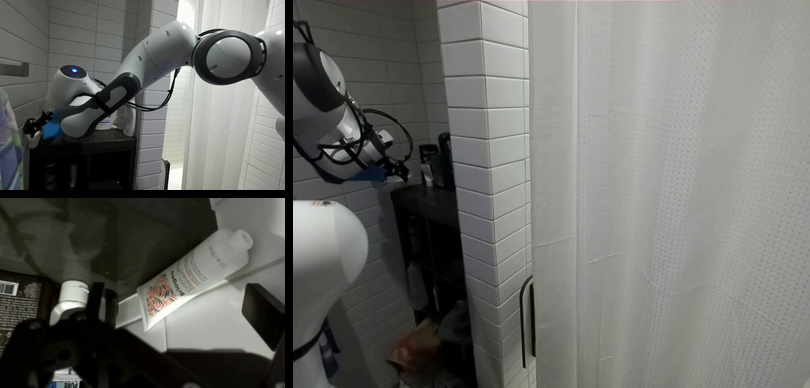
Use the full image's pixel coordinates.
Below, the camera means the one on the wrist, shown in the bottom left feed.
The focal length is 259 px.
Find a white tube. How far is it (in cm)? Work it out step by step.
Position in the image: (192, 277)
Opposite edges: (180, 258), (204, 292)
Apparent size = sqrt((204 - 180)^2 + (292 - 258)^2) = 42 px
Actual size: about 3.1 cm
Distance from the camera = focal length * actual size / apparent size = 259 * 3.1 / 42 = 19.1 cm
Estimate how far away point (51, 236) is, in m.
0.193
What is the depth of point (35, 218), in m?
0.175
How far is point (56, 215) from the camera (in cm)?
17.2
